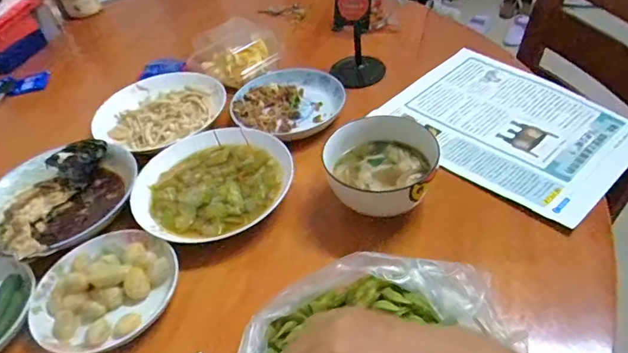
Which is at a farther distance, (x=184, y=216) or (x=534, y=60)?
(x=534, y=60)

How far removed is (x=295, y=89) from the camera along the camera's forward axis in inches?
30.09

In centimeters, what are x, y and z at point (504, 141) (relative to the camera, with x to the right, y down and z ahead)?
(26.6, -4.9, 62.9)

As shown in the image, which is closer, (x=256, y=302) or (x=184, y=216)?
(x=256, y=302)

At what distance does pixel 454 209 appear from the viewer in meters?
0.553

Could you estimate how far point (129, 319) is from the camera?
19.23 inches

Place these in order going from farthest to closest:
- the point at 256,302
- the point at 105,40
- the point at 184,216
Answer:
1. the point at 105,40
2. the point at 184,216
3. the point at 256,302

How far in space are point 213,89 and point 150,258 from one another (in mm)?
342

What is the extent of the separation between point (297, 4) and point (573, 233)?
31.15 inches

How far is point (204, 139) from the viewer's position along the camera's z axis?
26.79 inches

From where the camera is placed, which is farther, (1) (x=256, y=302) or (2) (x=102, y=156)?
(2) (x=102, y=156)

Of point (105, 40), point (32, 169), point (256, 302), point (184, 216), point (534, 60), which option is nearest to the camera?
point (256, 302)

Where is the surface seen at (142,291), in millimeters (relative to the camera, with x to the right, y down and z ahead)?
(-188, 126, 512)

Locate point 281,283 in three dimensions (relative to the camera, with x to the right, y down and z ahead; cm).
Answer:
(-3.7, 12.4, 52.9)

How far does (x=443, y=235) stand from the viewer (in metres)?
0.537

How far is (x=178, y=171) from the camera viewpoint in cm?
64.9

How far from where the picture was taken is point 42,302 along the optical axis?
51.2 centimetres

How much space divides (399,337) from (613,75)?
76.6 centimetres

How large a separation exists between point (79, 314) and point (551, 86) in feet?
2.378

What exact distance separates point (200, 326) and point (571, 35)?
83.2cm

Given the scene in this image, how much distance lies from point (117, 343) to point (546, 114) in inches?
24.69

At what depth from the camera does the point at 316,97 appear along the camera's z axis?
75.6 centimetres

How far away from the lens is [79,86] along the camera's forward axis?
1.197 m
